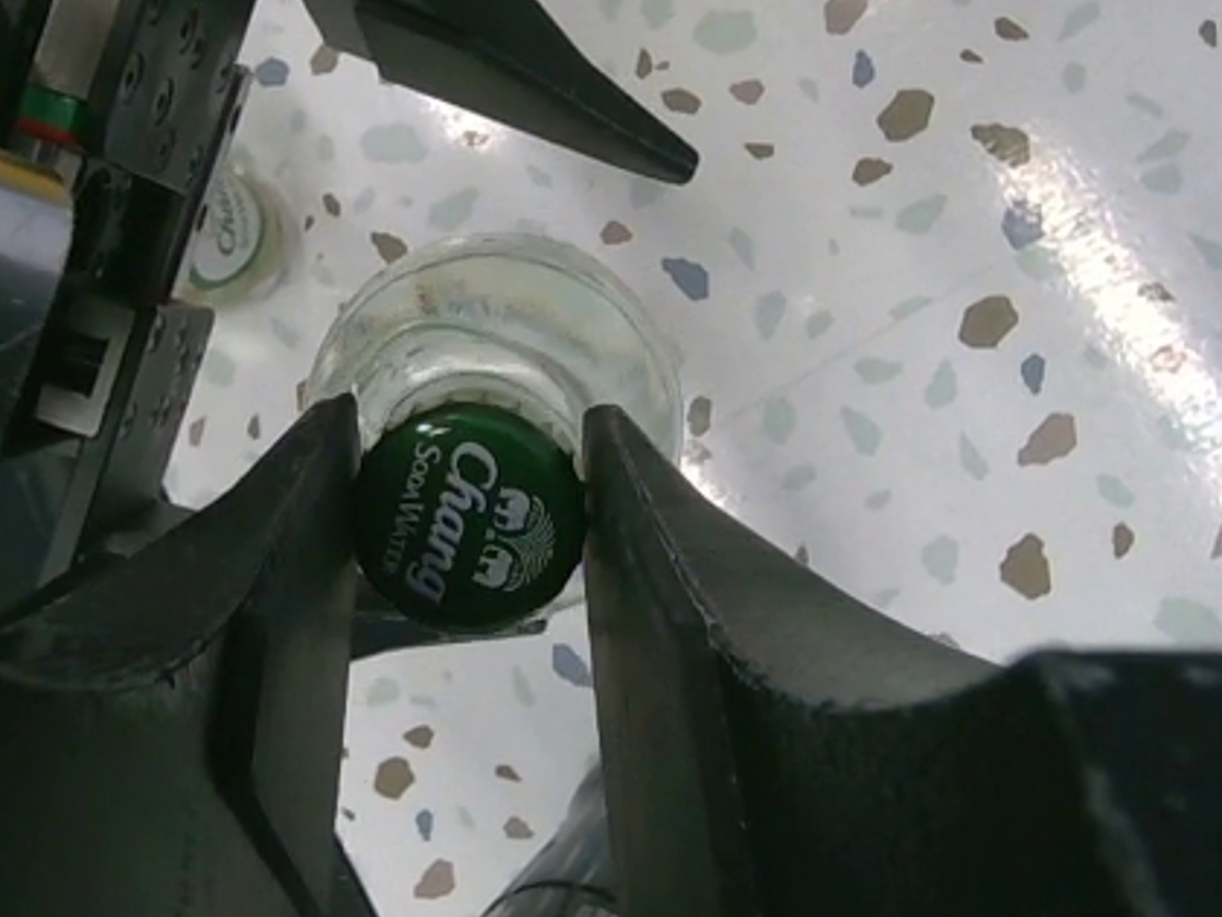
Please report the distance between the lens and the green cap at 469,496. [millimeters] about 127 millimeters
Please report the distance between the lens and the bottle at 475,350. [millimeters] about 158 millimeters
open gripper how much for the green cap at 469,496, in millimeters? about 20 millimeters
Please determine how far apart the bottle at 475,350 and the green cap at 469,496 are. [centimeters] about 3.4 centimeters
